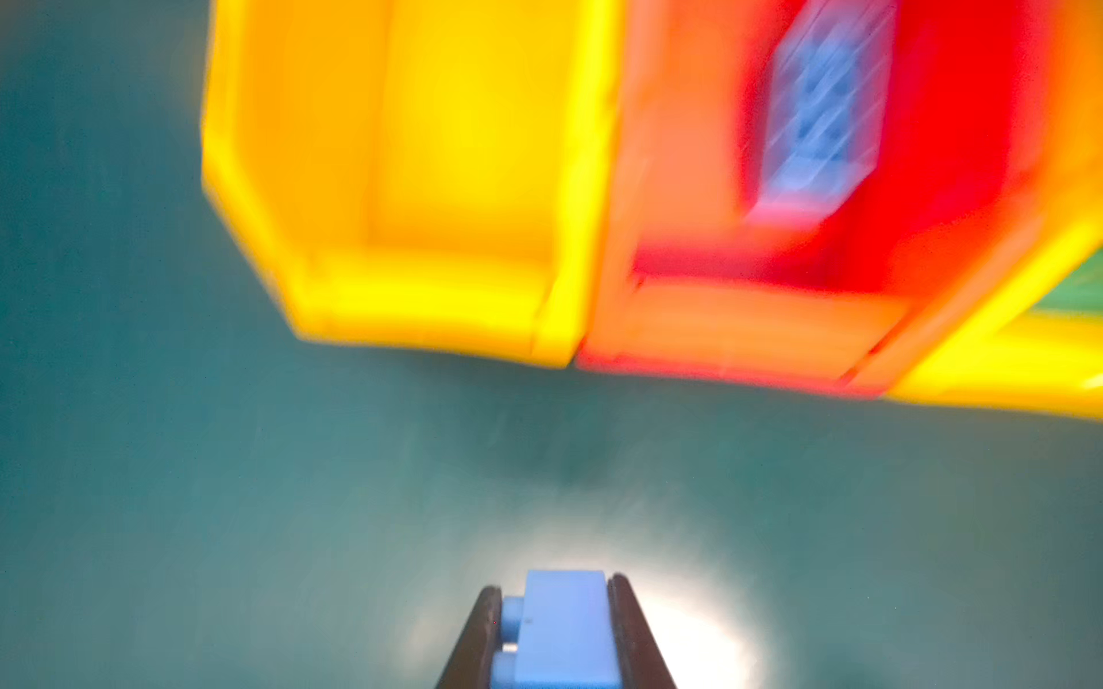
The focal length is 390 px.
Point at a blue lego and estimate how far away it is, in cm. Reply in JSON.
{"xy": [557, 623], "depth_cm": 7.9}
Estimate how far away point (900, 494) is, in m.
0.185
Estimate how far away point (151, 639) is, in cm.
20.3
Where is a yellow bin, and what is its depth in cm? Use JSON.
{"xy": [408, 127], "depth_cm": 20.1}
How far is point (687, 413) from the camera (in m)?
0.191
